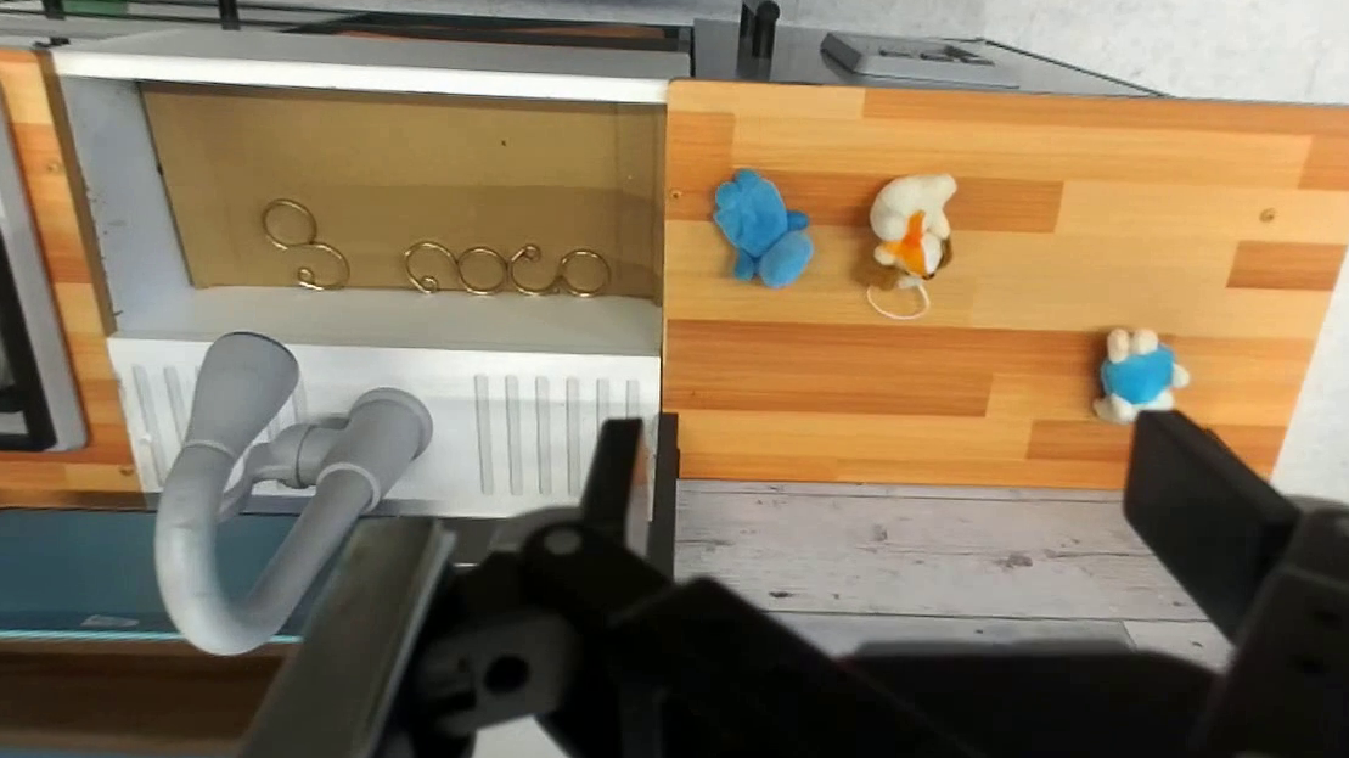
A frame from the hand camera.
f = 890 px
Determine the length of the wooden countertop. Report lengths in inches.
Approximately 16.4in.

The blue plush and the sink basin: which is further from the camera?
The sink basin.

If you measured straight from the white doll at (914, 206) to the blue plush at (763, 229) with a ruler, what would you get in inches?
Approximately 3.5in.

